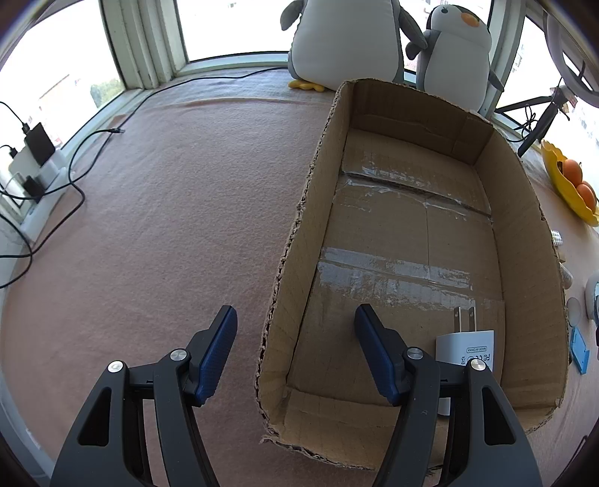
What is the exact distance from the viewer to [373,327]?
0.09m

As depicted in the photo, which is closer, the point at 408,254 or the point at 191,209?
the point at 408,254

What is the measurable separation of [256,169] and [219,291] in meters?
0.11

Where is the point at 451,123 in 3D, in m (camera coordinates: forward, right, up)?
(0.167, 0.158, 0.127)

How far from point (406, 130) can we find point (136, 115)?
1.380ft

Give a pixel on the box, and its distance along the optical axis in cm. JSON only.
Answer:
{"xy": [292, 262], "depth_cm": 8.5}

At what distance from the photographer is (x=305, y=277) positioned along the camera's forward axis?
0.370 feet

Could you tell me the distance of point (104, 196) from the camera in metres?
0.19

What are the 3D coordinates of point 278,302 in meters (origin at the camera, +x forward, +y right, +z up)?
(0.074, -0.006, -0.017)

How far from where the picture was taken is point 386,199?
166 mm

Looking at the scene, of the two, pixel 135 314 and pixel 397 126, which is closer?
pixel 135 314

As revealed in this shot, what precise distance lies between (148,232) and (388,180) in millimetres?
202

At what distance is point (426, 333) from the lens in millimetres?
116

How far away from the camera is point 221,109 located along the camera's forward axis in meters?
0.25

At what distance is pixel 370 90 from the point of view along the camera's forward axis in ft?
0.57

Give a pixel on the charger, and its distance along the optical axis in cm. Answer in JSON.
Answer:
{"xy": [468, 348], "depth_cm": 8.8}

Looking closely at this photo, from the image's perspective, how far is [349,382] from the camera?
0.11 meters

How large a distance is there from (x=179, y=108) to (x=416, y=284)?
14.66 inches

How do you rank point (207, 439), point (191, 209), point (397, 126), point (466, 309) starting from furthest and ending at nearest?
1. point (397, 126)
2. point (191, 209)
3. point (466, 309)
4. point (207, 439)
